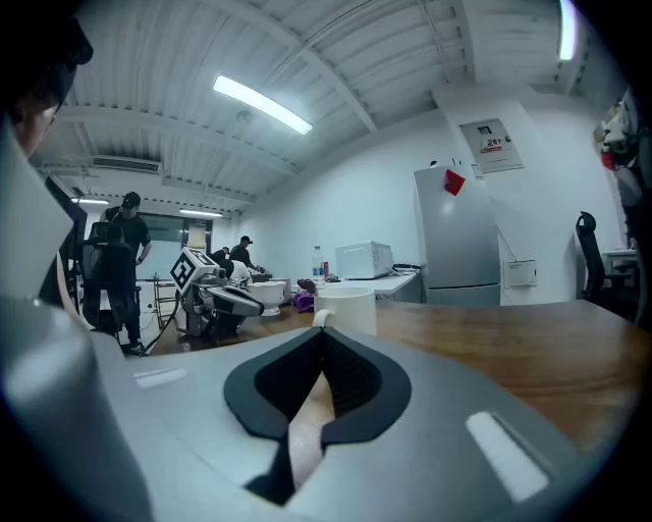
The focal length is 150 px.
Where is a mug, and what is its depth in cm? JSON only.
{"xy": [349, 309], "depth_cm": 15.7}
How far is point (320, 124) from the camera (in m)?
1.79
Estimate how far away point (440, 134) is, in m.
1.20
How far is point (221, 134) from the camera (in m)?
1.72
